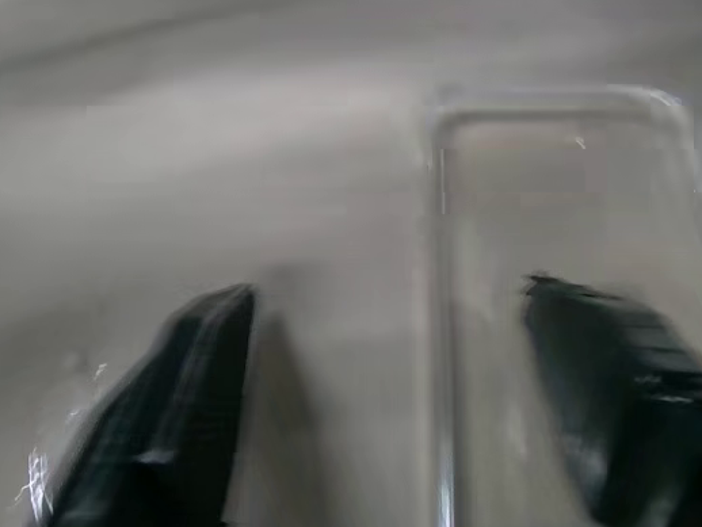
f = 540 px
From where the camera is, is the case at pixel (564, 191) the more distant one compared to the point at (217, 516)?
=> Yes
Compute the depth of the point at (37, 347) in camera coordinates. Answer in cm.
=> 10.2 cm
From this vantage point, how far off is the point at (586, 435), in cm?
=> 7.6 cm
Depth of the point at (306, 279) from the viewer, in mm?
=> 110 mm
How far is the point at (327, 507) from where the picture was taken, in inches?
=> 3.5 in
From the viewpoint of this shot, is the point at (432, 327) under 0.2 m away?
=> Yes
